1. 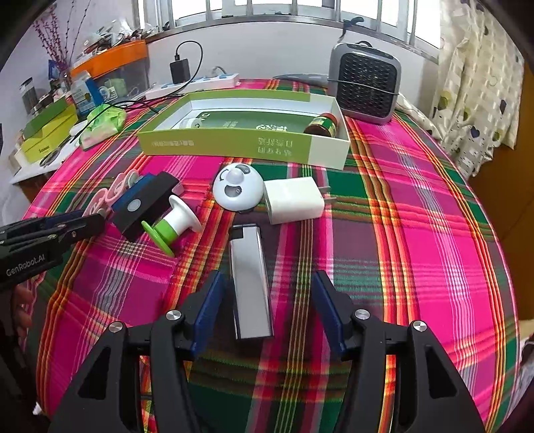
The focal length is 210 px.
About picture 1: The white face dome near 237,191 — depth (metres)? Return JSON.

{"value_m": 0.152}

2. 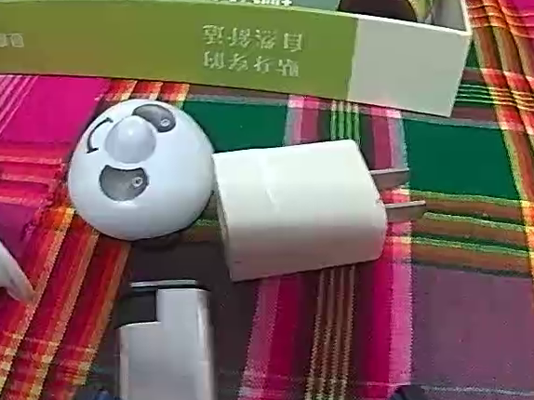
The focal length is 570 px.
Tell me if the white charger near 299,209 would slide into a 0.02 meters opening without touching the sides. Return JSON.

{"value": false}

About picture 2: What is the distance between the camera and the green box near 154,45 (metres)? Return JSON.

{"value_m": 0.187}

